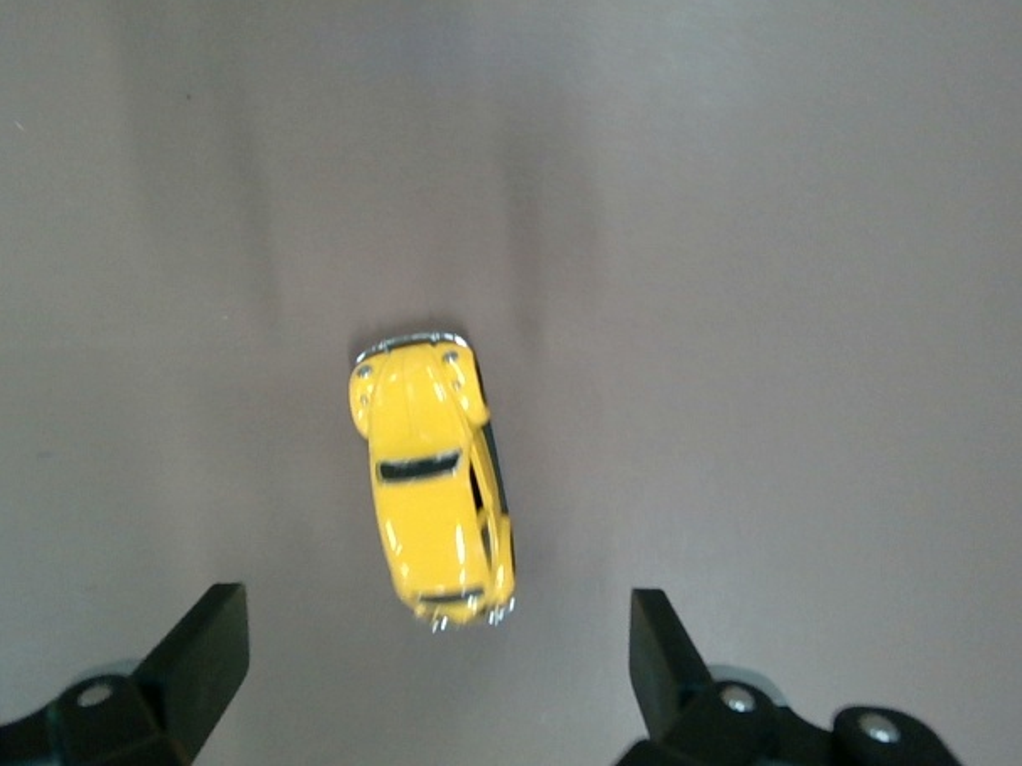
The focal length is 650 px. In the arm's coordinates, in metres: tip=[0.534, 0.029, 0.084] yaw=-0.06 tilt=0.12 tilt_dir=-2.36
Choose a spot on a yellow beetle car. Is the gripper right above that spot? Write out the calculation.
Yellow beetle car: at (433, 490)
Spot straight below the gripper: (465, 516)
Offset right in the image ~ -0.011 m
Offset up in the image ~ 0.008 m
Image right, in the arm's axes = (cos(yaw), sin(yaw)) = (cos(-0.06), sin(-0.06)) = (0.998, -0.060)
Image up, in the arm's axes = (-sin(yaw), cos(yaw)) = (0.060, 0.998)
Move = offset right * image right + offset up * image up = -0.011 * (0.998, -0.060) + 0.008 * (0.060, 0.998) = (-0.010, 0.009) m
Target = tip + move = (0.534, 0.029) + (-0.010, 0.009) = (0.524, 0.038) m
Distance to move = sqrt((-0.010)**2 + 0.009**2) = 0.013 m
Lined up (within 0.02 m)? 0.013 < 0.02, so yes
